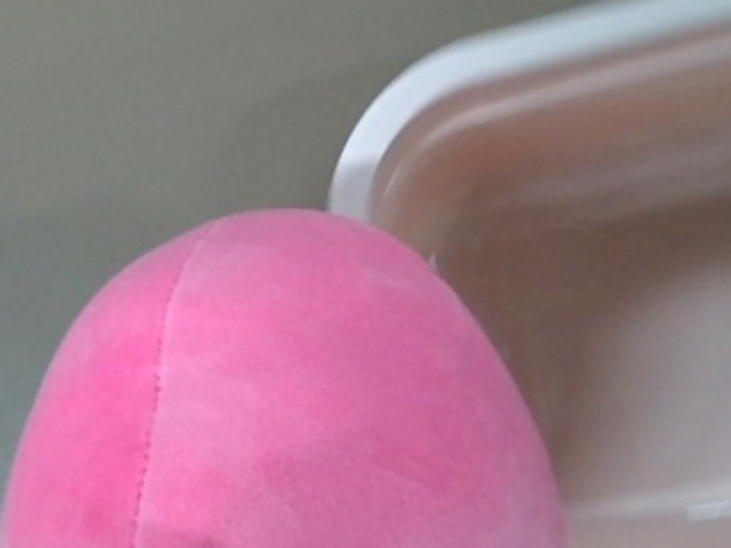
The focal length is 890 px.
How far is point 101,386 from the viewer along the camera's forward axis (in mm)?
192

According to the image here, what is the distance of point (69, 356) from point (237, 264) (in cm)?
4.7

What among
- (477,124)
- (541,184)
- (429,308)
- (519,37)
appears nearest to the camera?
(429,308)

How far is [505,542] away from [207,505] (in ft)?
0.254

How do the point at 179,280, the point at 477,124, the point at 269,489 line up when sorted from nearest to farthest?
the point at 269,489 < the point at 179,280 < the point at 477,124

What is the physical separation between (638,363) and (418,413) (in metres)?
0.269

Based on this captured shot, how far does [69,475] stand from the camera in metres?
0.178

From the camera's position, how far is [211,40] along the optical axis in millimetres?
466

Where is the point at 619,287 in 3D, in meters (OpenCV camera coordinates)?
(0.121, 0.008, 0.448)

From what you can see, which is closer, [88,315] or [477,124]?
[88,315]

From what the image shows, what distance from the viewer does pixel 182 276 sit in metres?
0.213

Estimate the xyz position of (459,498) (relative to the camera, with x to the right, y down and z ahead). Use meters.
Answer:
(0.021, 0.051, 0.201)

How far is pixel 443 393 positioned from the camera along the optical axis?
216 mm

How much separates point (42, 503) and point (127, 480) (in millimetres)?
23

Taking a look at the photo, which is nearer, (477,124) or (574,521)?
(477,124)

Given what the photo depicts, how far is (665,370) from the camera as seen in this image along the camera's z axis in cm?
44.7

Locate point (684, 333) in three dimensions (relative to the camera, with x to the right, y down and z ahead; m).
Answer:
(0.151, 0.030, 0.447)

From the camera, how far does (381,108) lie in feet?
1.020

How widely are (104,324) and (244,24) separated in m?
0.292

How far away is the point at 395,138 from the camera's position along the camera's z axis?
12.31 inches

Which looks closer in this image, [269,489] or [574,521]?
[269,489]

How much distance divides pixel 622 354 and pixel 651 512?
0.080 meters

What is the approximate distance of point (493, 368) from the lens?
23.9 centimetres
